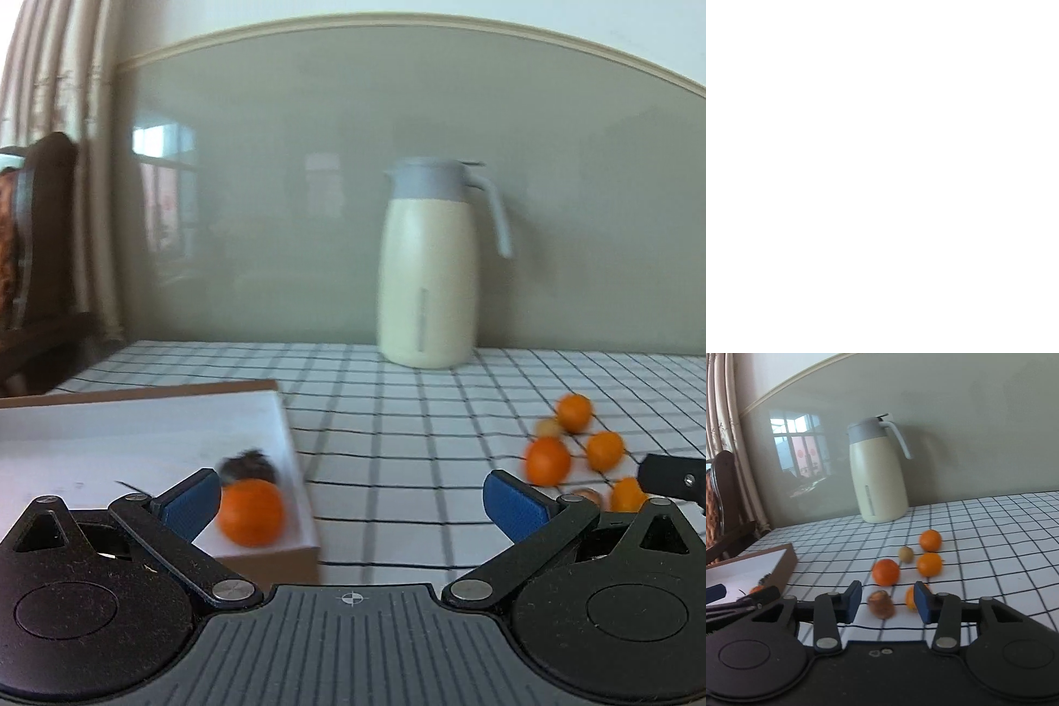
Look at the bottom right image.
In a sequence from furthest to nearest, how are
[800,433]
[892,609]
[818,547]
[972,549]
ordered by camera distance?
1. [800,433]
2. [818,547]
3. [972,549]
4. [892,609]

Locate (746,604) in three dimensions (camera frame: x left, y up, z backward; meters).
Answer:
(0.111, -0.059, -0.130)

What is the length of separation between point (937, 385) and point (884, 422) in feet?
0.730

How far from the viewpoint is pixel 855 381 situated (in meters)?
0.516

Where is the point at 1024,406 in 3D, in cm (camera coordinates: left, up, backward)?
(-43.0, 38.7, -41.7)

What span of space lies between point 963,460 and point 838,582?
48.2cm

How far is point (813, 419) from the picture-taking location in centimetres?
59.4

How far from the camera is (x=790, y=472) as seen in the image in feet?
2.259

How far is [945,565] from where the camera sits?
29.2 centimetres

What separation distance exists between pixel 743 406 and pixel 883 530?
86.8 cm

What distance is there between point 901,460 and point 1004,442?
1.079ft

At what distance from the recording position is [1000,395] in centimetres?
43.1

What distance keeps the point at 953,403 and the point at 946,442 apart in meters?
0.125

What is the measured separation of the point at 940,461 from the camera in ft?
1.843

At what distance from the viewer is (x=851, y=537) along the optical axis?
1.587 ft

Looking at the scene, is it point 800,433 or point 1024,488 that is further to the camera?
point 800,433

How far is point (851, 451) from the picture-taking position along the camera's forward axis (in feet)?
1.620

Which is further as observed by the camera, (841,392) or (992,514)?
(841,392)

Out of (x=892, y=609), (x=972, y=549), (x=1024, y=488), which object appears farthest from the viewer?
(x=1024, y=488)

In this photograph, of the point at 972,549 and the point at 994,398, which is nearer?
the point at 972,549

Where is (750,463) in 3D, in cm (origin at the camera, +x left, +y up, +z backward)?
(57.6, 29.2, -71.5)

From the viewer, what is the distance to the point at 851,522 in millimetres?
593

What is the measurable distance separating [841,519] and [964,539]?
40.4 cm
